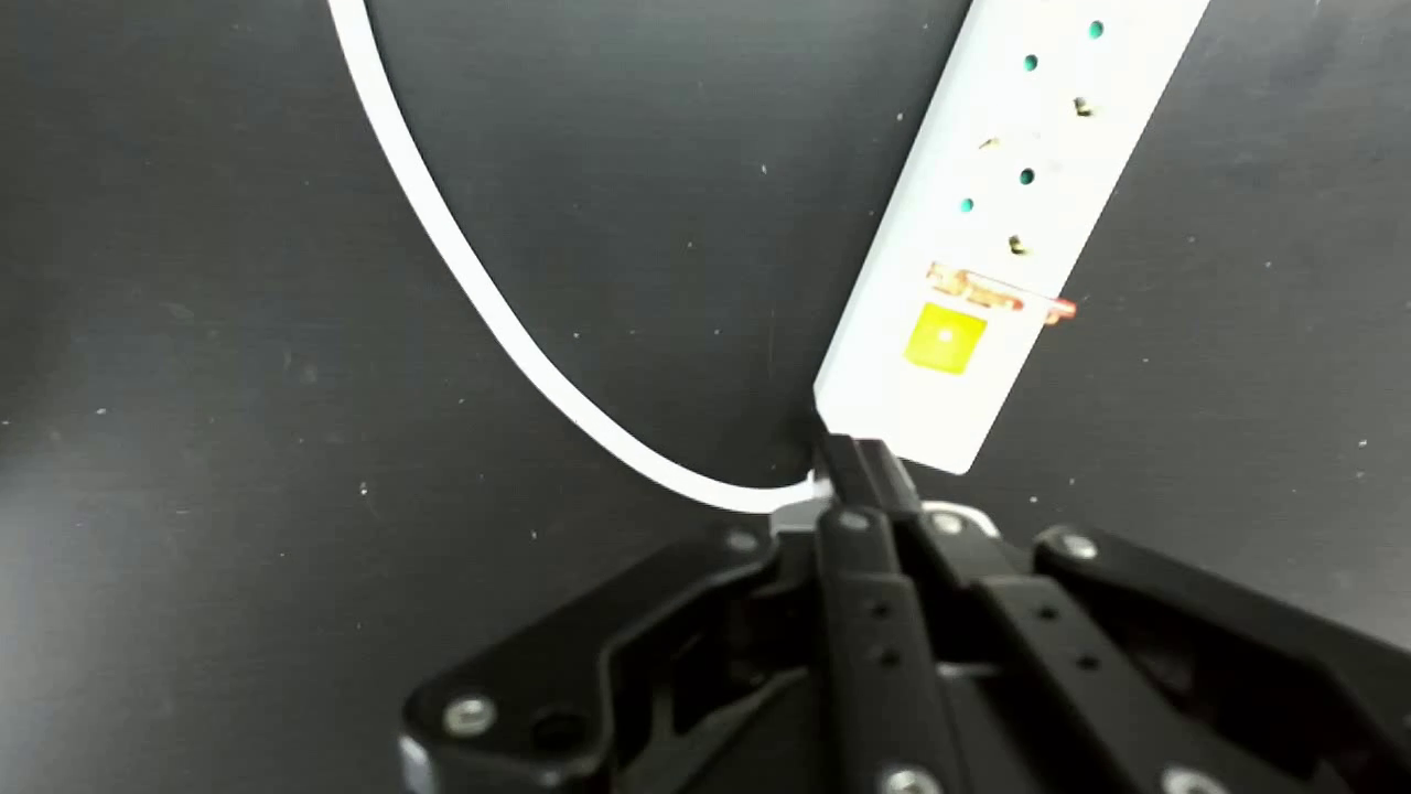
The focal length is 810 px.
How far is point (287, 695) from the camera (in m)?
0.342
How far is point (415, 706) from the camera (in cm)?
8.7
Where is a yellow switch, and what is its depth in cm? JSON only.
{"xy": [948, 332], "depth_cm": 24.8}
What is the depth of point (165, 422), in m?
0.294
